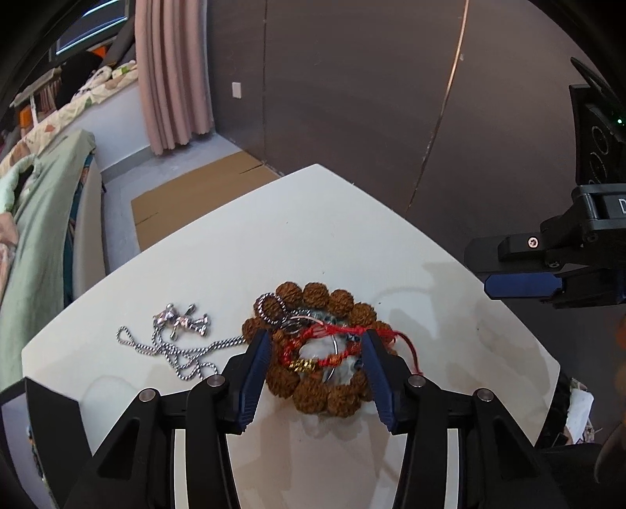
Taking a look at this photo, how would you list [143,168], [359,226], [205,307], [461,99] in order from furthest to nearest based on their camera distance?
[143,168]
[461,99]
[359,226]
[205,307]

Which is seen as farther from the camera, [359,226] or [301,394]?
[359,226]

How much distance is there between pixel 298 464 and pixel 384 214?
8.65 inches

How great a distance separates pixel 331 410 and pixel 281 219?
0.540ft

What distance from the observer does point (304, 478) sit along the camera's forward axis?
0.100 m

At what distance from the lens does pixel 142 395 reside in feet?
0.204

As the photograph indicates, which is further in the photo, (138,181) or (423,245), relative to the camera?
(138,181)

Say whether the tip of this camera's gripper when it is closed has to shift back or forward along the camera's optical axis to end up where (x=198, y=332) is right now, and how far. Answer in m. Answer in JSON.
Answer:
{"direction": "forward", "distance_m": 0.019}

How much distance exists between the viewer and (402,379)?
75mm

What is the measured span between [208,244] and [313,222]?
0.096 m

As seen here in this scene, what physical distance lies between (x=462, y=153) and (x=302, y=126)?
55.9 centimetres

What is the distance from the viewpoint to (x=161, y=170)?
3.500ft

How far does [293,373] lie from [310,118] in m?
0.809

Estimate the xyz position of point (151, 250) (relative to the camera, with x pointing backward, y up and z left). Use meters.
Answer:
(-0.188, 0.021, 0.153)

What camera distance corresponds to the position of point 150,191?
95.4cm

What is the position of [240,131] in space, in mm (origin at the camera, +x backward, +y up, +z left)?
(-1093, 758, 399)

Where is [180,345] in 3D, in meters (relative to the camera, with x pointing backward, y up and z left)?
(-0.143, -0.050, 0.092)

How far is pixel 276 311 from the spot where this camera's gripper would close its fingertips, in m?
0.030

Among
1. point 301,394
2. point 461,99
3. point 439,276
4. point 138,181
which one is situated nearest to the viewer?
point 301,394

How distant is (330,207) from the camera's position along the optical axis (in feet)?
0.749

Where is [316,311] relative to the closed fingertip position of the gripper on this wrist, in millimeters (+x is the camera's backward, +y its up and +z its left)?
(-26, 9, -1)

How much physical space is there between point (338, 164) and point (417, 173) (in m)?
0.283

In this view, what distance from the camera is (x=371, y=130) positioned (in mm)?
552

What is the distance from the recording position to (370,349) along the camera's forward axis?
3.72 inches

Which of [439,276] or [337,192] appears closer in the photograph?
[439,276]

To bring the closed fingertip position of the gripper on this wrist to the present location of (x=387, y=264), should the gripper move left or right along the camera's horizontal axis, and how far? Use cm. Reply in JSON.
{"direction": "right", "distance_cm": 6.0}

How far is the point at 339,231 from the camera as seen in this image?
0.210m
